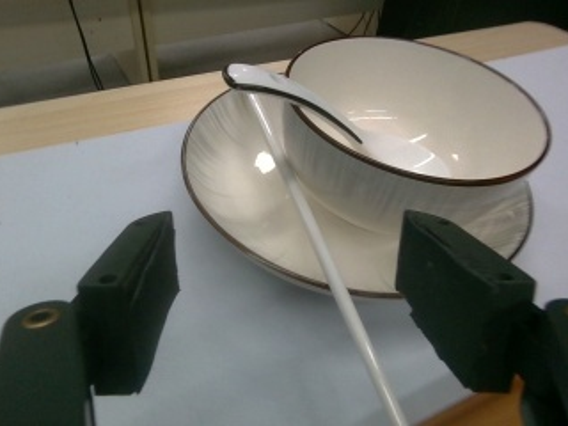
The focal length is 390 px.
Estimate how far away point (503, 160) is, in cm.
16.6
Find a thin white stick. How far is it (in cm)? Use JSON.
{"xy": [339, 291], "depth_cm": 14.0}
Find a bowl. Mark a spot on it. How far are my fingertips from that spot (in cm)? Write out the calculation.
Where the fingertips would meet: pixel (285, 235), depth: about 11.2 cm
Bowl: pixel (418, 94), depth: about 20.7 cm
Ahead = object depth - fingertip depth = 20.7 - 11.2 = 9.5 cm
Right of the fingertips: about 8.1 cm
Down from the fingertips: about -7.0 cm
Total distance = sqrt(ahead^2 + right^2 + down^2) = sqrt(9.5^2 + 8.1^2 + (-7.0)^2) = 14.3 cm
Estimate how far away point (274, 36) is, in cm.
197.2
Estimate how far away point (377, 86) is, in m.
0.210
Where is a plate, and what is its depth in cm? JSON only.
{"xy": [229, 174], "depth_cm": 22.3}
